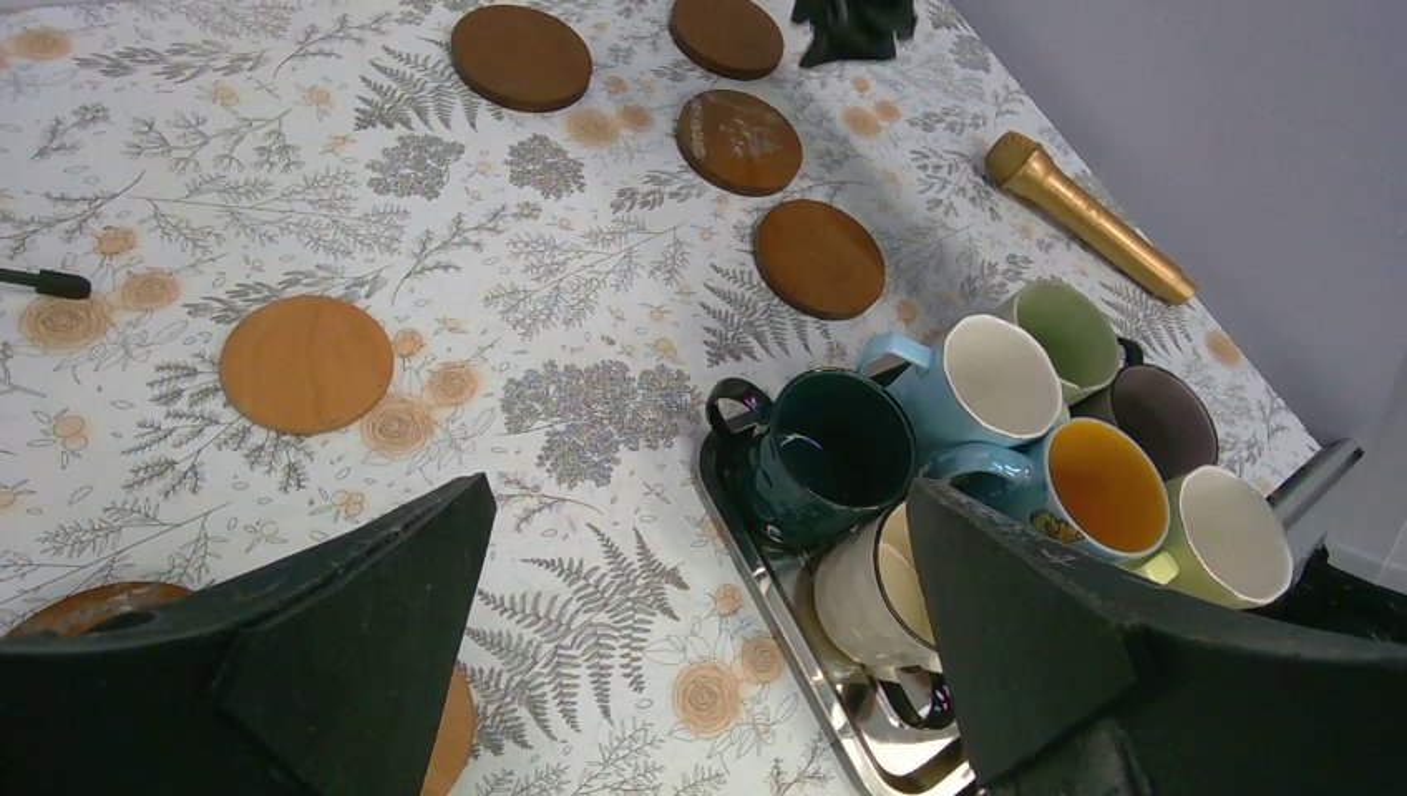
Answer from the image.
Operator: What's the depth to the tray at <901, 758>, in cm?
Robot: 41.4 centimetres.
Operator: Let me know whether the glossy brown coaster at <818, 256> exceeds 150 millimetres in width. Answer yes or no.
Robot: No.
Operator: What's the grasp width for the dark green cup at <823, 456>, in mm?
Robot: 113 millimetres.
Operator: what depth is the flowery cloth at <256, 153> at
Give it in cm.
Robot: 46.7 centimetres.
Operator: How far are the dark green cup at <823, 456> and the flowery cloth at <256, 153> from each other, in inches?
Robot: 16.8 inches.
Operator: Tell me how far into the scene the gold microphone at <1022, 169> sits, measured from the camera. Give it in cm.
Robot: 65.5 centimetres.
